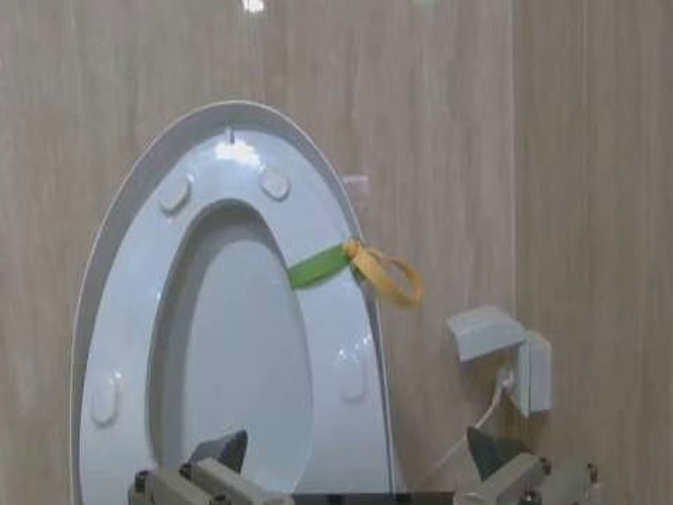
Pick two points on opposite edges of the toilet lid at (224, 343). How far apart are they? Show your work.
True size ≈ 37.3 cm
Edges: (73, 358), (379, 329)
Size in pixels = √((379 − 73)² + (358 − 329)²) = 307 px
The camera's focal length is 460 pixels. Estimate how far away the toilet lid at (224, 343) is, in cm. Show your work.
Depth = focal length × true size / size in pixels = 460 × 37.3 / 307 = 55.9 cm
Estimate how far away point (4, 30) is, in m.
0.832
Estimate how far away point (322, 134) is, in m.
0.871
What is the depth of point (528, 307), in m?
0.853
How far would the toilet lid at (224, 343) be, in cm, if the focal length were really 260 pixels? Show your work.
Depth = focal length × true size / size in pixels = 260 × 37.3 / 307 = 31.6 cm
